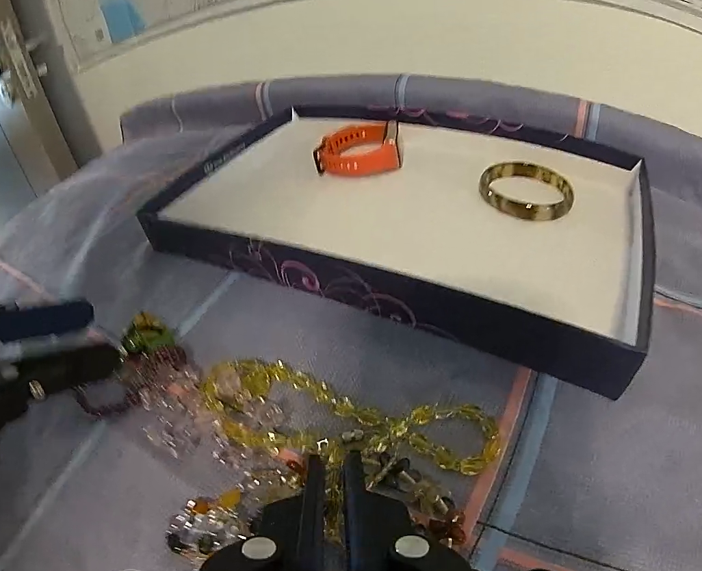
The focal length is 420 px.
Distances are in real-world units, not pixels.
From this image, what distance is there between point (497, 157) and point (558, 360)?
18.6 cm

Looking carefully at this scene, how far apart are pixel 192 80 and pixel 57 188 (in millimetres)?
229

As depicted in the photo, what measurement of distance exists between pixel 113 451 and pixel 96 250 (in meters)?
0.199

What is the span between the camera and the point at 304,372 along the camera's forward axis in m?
0.174

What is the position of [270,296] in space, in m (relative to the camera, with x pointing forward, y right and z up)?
(0.216, -0.042, -0.005)

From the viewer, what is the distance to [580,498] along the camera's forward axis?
11.5 centimetres

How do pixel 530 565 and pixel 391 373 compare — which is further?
pixel 391 373

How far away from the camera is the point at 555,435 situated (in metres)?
0.136

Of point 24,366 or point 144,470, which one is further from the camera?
point 144,470

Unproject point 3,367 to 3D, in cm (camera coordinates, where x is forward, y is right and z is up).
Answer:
(11.3, -12.8, -2.3)

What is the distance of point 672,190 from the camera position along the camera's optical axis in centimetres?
26.8

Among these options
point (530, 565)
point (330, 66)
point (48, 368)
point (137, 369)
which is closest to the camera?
point (530, 565)

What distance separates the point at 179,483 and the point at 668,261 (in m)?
0.279

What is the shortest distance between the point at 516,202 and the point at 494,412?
134 millimetres

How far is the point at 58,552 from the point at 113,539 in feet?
0.107

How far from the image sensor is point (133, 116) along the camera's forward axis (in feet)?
1.848

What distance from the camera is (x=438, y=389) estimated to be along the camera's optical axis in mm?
159

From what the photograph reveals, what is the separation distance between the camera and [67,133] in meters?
0.731

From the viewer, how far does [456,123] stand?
297 millimetres

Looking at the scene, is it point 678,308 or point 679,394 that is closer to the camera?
point 679,394

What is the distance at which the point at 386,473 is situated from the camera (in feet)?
0.432

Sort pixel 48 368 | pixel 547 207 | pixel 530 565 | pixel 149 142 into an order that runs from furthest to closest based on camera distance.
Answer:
pixel 149 142, pixel 547 207, pixel 48 368, pixel 530 565

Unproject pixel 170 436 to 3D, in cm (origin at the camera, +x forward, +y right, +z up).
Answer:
(15.8, -7.7, -6.2)
